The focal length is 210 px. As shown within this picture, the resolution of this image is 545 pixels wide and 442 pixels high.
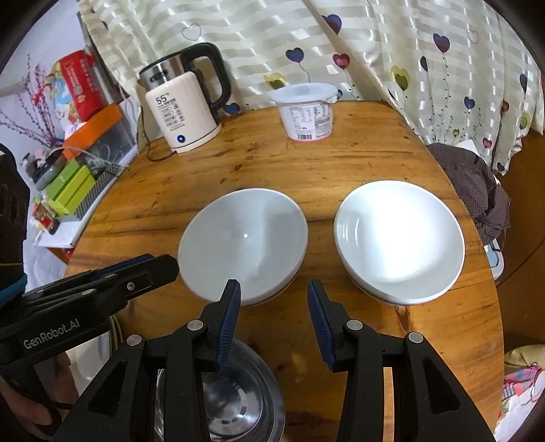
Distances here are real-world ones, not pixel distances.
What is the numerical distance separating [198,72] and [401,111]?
0.487 meters

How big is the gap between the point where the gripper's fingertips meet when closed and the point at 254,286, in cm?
2.9

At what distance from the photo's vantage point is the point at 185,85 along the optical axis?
336 millimetres

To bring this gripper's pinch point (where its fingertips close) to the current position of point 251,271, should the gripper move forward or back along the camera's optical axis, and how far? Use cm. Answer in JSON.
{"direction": "forward", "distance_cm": 4.2}

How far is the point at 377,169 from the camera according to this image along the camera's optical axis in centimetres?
26.5

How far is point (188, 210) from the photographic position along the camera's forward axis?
0.300 m

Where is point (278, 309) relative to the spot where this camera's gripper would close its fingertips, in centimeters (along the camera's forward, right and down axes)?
(5.5, 0.4, 3.6)

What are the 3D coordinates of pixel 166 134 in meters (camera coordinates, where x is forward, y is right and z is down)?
(0.415, -0.253, -0.232)

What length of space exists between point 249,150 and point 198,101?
0.600 feet

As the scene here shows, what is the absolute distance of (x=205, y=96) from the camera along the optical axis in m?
0.391

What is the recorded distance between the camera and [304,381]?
0.138m

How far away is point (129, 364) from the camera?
0.049m

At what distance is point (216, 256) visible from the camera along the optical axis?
0.183 metres

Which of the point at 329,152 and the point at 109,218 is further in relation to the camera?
the point at 109,218

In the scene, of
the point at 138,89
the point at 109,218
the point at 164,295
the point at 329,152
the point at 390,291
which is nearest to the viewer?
the point at 390,291

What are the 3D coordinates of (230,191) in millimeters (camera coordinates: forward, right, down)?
(304, -63, -59)

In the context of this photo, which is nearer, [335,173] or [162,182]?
[335,173]

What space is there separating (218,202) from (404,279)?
18.3cm

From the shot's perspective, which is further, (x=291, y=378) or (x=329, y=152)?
(x=329, y=152)

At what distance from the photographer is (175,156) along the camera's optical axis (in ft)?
1.451

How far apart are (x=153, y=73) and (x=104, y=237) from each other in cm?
36.4

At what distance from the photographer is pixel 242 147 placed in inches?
15.14

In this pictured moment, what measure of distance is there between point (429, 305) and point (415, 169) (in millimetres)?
205

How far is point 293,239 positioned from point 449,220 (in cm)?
13.9

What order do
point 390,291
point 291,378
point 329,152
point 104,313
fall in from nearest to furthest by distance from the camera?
point 104,313
point 390,291
point 291,378
point 329,152

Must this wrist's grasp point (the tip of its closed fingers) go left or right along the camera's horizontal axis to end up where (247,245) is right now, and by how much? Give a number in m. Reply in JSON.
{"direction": "left", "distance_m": 0.023}

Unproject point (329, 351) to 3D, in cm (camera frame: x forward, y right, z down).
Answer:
(6.8, 2.2, 4.6)
